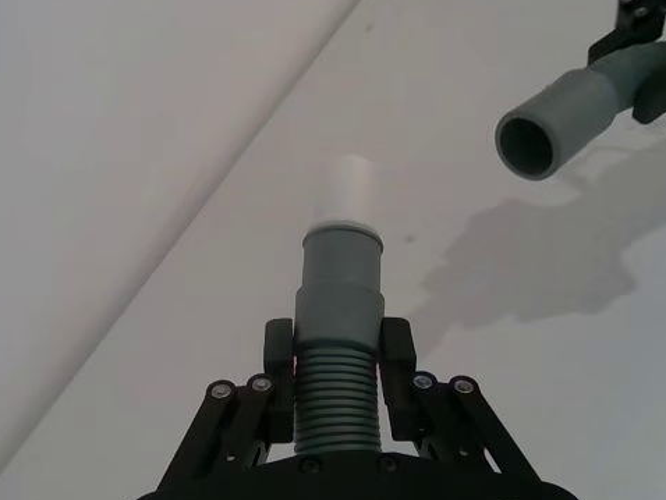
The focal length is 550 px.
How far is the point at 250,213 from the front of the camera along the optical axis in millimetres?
416

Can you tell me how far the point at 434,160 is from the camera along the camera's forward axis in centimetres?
39.3

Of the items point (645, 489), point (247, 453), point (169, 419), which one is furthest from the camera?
point (169, 419)

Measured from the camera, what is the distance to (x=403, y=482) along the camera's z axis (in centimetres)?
10.6

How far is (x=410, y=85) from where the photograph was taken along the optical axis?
1.449 ft

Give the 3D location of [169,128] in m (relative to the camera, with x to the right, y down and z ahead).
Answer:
(-0.118, -0.087, 0.395)

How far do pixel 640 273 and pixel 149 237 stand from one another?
0.328 metres

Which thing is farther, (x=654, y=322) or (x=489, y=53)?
(x=489, y=53)

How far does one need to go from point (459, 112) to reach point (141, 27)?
8.92 inches

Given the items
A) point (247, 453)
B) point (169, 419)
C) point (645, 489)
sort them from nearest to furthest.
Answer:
point (247, 453) < point (645, 489) < point (169, 419)

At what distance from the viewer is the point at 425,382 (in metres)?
0.143

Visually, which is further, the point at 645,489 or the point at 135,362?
the point at 135,362

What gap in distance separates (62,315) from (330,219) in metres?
0.286

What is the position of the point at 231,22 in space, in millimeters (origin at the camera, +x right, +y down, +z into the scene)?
(-75, -169, 412)

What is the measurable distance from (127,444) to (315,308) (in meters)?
0.230

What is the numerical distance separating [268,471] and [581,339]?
0.753 feet

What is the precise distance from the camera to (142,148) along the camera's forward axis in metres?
0.383

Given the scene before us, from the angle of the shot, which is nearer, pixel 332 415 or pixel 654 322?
pixel 332 415

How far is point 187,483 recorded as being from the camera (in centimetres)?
10.4

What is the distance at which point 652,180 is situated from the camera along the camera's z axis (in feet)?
1.069

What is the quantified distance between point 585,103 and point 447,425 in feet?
0.413

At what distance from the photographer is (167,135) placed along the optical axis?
39.7 centimetres

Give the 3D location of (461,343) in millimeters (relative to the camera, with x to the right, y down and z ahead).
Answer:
(71, 52, 305)
